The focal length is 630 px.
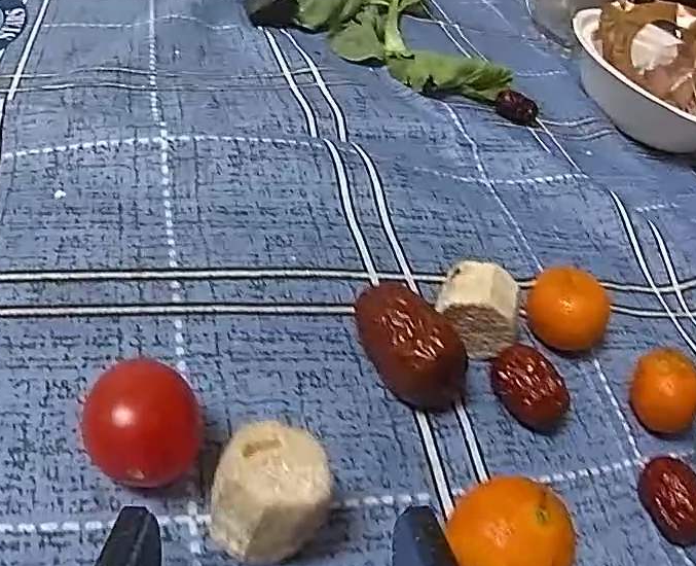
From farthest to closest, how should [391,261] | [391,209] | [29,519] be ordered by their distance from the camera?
1. [391,209]
2. [391,261]
3. [29,519]

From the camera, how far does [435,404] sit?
0.642 ft

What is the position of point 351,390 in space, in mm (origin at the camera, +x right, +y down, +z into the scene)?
(1, 33, 191)

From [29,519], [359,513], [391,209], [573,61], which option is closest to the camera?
[29,519]

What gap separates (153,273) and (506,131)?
0.242 m

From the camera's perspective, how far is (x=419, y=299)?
19.8 centimetres

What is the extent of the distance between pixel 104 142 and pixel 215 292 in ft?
0.314

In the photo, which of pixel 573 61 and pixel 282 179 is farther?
pixel 573 61

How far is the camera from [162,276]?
204 millimetres

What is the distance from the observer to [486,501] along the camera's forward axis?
0.487ft

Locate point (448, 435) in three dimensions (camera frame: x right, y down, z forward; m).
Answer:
(0.032, 0.046, 0.189)

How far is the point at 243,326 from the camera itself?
19.8cm

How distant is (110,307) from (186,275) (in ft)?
0.097

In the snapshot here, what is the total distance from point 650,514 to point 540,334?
0.078 m

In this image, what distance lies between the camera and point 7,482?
13.7 cm

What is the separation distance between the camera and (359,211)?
0.257 m

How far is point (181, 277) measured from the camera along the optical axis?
205 mm

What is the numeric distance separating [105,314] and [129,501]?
0.212ft

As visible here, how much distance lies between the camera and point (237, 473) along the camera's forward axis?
0.129 m

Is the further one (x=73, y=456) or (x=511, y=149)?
(x=511, y=149)

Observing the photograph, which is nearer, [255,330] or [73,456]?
[73,456]

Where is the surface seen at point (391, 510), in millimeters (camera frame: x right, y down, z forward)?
(13, 62, 165)

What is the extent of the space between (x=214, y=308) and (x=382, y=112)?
15.7 cm
